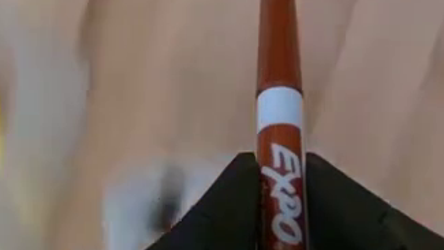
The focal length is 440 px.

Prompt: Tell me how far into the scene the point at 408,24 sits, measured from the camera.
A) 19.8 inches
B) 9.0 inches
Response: B) 9.0 inches

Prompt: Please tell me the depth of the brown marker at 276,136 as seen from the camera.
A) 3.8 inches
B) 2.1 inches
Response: A) 3.8 inches

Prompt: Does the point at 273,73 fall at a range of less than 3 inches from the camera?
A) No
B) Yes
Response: A) No

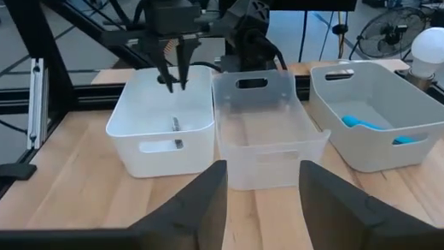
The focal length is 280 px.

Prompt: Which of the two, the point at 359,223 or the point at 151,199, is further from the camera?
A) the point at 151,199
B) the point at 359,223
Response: A) the point at 151,199

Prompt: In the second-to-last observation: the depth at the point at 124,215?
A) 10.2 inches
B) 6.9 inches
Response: A) 10.2 inches

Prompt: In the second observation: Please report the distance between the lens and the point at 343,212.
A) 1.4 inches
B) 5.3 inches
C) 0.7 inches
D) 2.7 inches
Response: D) 2.7 inches

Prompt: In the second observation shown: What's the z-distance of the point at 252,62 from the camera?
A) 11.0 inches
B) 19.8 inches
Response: B) 19.8 inches

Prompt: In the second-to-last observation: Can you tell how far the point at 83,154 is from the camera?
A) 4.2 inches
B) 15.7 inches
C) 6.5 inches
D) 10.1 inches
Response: D) 10.1 inches

